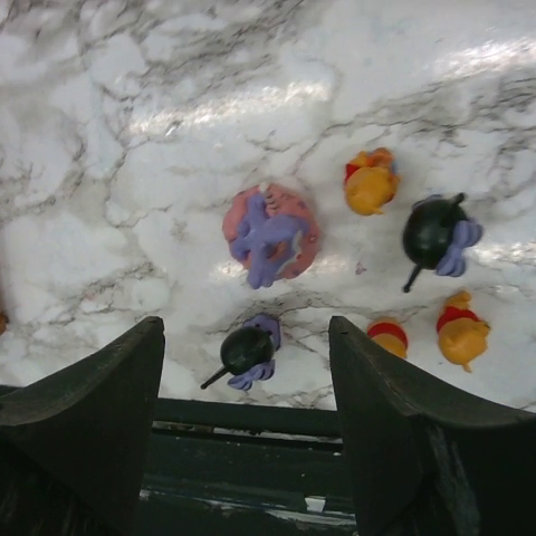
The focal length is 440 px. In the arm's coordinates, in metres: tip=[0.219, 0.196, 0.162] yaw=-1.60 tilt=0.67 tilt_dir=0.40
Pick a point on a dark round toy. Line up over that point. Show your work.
Dark round toy: pixel (434, 217)
Spot straight below the gripper: (326, 240)
Gap right in the image ≈ 0.062 m
Gap up in the image ≈ 0.026 m
Image right, in the arm's axes = (cos(yaw), sin(yaw)) = (cos(-1.60), sin(-1.60)) = (-0.029, -1.000)
Image up, in the arm's axes = (-sin(yaw), cos(yaw)) = (1.000, -0.029)
Move = gap right × image right + gap up × image up = 0.062 × (-0.029, -1.000) + 0.026 × (1.000, -0.029) = (0.024, -0.063) m
New position = tip + move = (0.219, 0.196) + (0.024, -0.063) = (0.243, 0.133) m
Length of the move = √(0.024² + (-0.063)²) = 0.067 m
Lined up before the move (within 0.02 m)? 0.067 ≥ 0.02, so no
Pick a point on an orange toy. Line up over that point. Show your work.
Orange toy: pixel (462, 332)
Spot straight below the gripper: (326, 240)
Gap right in the image ≈ 0.083 m
Gap up in the image ≈ -0.038 m
Image right, in the arm's axes = (cos(yaw), sin(yaw)) = (cos(-1.60), sin(-1.60)) = (-0.029, -1.000)
Image up, in the arm's axes = (-sin(yaw), cos(yaw)) = (1.000, -0.029)
Move = gap right × image right + gap up × image up = 0.083 × (-0.029, -1.000) + (-0.038) × (1.000, -0.029) = (-0.040, -0.082) m
New position = tip + move = (0.219, 0.196) + (-0.040, -0.082) = (0.179, 0.114) m
Length of the move = √((-0.040)² + (-0.082)²) = 0.091 m
Lined up before the move (within 0.02 m)? 0.091 ≥ 0.02, so no
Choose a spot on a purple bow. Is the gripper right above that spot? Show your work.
Purple bow: pixel (467, 235)
Spot straight below the gripper: (326, 240)
Gap right in the image ≈ 0.077 m
Gap up in the image ≈ 0.019 m
Image right, in the arm's axes = (cos(yaw), sin(yaw)) = (cos(-1.60), sin(-1.60)) = (-0.029, -1.000)
Image up, in the arm's axes = (-sin(yaw), cos(yaw)) = (1.000, -0.029)
Move = gap right × image right + gap up × image up = 0.077 × (-0.029, -1.000) + 0.019 × (1.000, -0.029) = (0.017, -0.078) m
New position = tip + move = (0.219, 0.196) + (0.017, -0.078) = (0.236, 0.118) m
Length of the move = √(0.017² + (-0.078)²) = 0.080 m
Lined up (within 0.02 m)? 0.080 ≥ 0.02, so no
